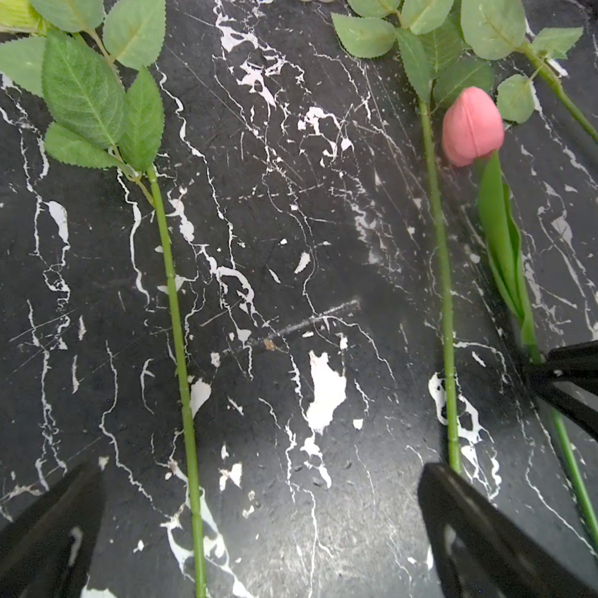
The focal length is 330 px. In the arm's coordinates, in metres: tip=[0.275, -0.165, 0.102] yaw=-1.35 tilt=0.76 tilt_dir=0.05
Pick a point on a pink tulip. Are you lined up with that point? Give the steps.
Pink tulip: pixel (473, 127)
Going straight down, the gripper lands at: (239, 437)
Offset right in the image ≈ 0.152 m
Offset up in the image ≈ 0.182 m
Image right, in the arm's axes = (cos(yaw), sin(yaw)) = (cos(-1.35), sin(-1.35)) = (0.219, -0.976)
Image up, in the arm's axes = (-sin(yaw), cos(yaw)) = (0.976, 0.219)
Move = offset right × image right + offset up × image up = 0.152 × (0.219, -0.976) + 0.182 × (0.976, 0.219) = (0.211, -0.108) m
Target = tip + move = (0.275, -0.165) + (0.211, -0.108) = (0.486, -0.273) m
Distance to move = √(0.211² + (-0.108)²) = 0.237 m
Lined up (within 0.02 m)? 0.237 ≥ 0.02, so no
